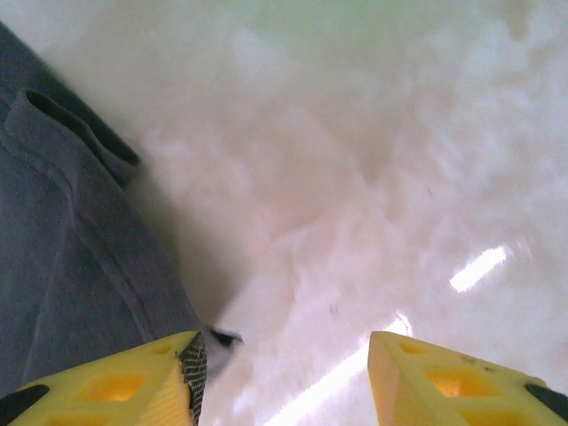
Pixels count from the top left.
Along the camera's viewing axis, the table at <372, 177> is 0.134 m out.
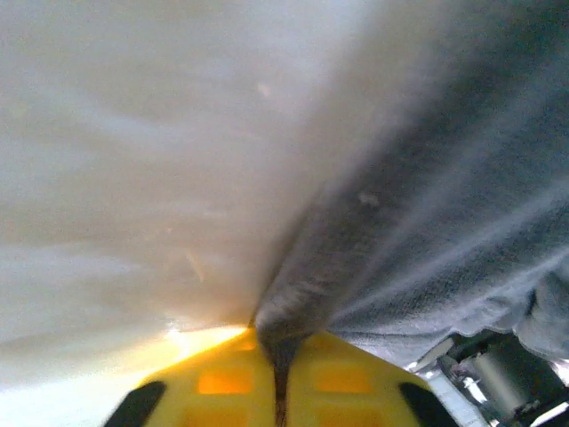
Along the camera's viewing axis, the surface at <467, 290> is 0.116 m out.
